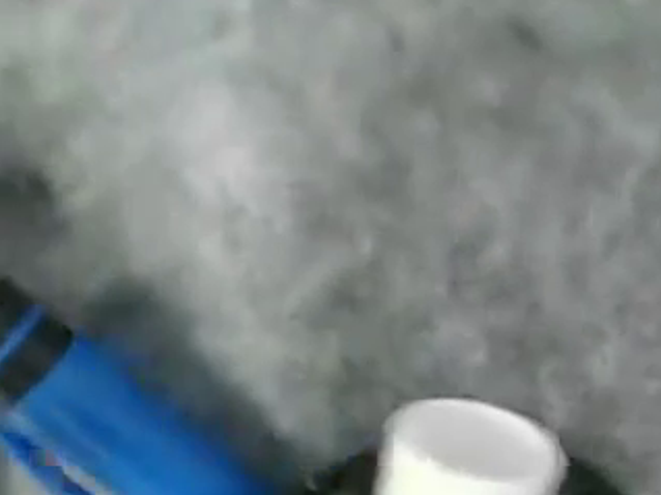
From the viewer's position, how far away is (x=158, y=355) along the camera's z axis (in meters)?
0.118

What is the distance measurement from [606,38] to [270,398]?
5.9 cm

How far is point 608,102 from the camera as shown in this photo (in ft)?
0.327

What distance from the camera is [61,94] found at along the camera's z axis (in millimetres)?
109

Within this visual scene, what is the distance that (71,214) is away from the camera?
11.3cm

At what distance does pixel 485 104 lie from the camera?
0.334 ft

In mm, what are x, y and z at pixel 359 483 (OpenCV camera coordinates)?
(3, 29, 114)

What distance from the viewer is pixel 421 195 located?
10.6 cm

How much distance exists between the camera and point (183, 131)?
4.26 inches

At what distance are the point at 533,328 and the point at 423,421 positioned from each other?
1.7cm

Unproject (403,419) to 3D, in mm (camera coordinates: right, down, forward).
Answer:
(8, 21, 111)

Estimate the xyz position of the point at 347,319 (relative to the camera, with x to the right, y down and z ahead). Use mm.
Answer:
(2, 9, 113)

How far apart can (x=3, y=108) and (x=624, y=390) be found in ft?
0.256

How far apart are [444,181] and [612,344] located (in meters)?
0.029

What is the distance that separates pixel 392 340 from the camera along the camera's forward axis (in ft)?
0.371

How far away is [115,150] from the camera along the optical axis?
0.110 metres

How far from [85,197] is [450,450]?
50 mm

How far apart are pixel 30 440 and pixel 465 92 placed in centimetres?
6.7
